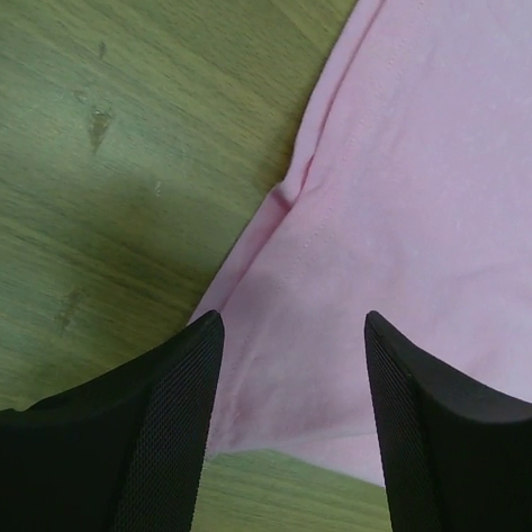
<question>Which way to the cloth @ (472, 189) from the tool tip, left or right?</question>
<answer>right</answer>
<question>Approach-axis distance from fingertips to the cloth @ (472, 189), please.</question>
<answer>0.083 metres</answer>
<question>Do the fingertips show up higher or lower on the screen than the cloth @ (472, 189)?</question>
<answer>lower</answer>
